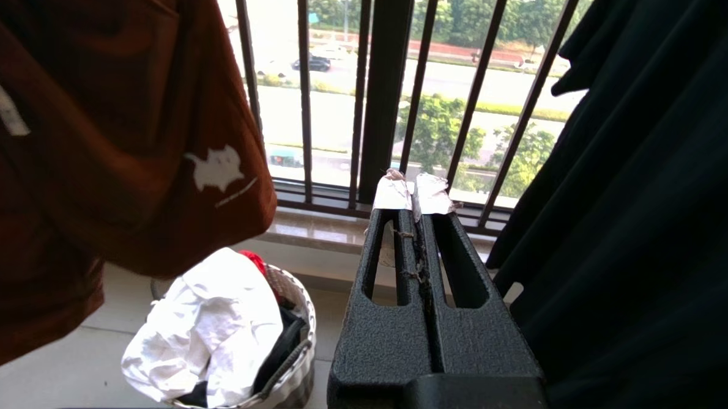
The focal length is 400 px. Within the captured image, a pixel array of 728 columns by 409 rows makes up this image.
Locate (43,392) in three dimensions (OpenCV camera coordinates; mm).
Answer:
(-765, 448, 968)

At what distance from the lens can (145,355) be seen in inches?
29.35

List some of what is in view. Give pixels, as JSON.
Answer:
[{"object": "laundry basket", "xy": [302, 346]}]

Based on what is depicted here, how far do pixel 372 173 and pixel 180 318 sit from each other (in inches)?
19.85

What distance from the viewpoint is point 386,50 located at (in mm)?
756

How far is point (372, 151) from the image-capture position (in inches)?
35.72

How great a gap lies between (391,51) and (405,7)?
8.3 cm

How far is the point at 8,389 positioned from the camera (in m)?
0.971

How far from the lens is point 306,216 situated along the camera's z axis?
1028 mm

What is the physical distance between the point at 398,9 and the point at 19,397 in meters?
1.213

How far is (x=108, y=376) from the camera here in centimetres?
99.0

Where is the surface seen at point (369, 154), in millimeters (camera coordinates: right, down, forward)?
(9, -114, 913)

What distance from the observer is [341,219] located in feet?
3.346

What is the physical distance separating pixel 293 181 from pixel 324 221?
13.4 cm

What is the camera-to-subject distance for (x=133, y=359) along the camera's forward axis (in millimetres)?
744
